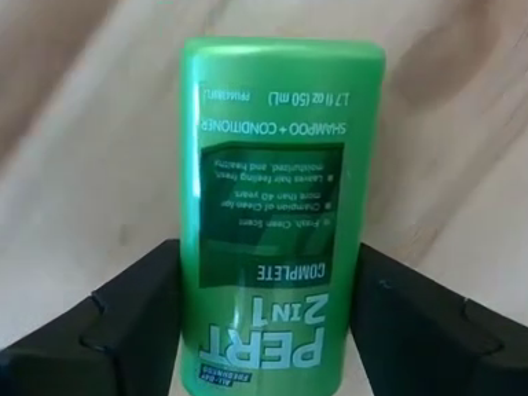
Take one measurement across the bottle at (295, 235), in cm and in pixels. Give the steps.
Real size ≈ 3.5 cm
Edges: (182, 234), (358, 237)
Apparent size = sqrt((358 - 182)^2 + (237 - 234)^2) = 176 px
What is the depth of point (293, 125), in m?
0.079
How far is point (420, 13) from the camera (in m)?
0.100
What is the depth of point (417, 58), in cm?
10.3
